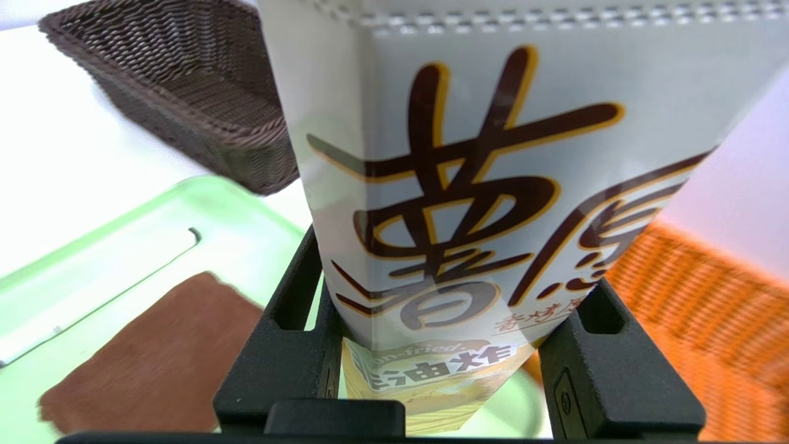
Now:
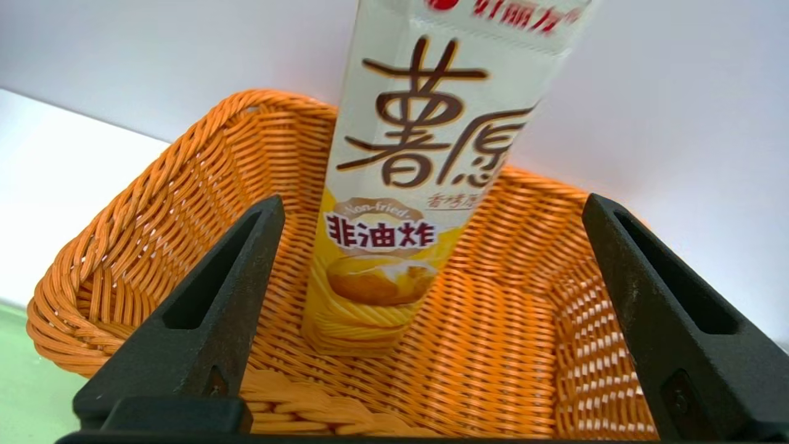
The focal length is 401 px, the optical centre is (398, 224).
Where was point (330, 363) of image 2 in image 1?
hidden
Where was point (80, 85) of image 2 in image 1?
hidden
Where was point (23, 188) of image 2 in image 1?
hidden
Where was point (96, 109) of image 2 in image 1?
hidden
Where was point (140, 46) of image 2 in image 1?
hidden
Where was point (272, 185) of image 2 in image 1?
hidden
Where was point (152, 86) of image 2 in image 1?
hidden
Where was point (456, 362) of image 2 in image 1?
hidden
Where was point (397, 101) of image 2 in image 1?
moved
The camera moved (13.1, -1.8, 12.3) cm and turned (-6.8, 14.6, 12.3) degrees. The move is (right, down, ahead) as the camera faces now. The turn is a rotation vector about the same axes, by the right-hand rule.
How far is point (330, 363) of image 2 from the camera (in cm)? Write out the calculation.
Match in image 1: hidden, so can't triangulate
Depth by eye ≈ 24.1 cm
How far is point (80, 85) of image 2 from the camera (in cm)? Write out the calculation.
Match in image 1: hidden, so can't triangulate
Depth by eye ≈ 31.9 cm
